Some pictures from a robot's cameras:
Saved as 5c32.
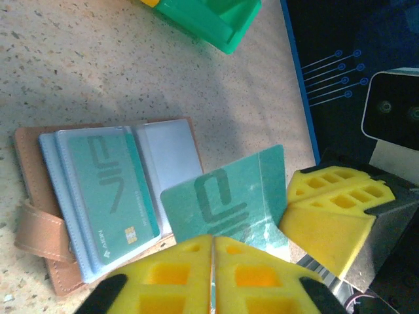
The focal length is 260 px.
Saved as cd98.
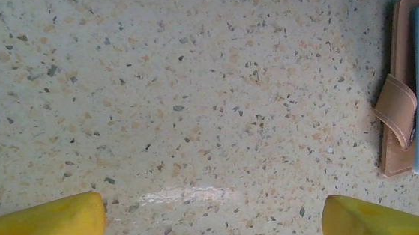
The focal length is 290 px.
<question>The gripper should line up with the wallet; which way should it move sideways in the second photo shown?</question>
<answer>right</answer>
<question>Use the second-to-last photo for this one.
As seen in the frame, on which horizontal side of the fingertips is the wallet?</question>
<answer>left</answer>
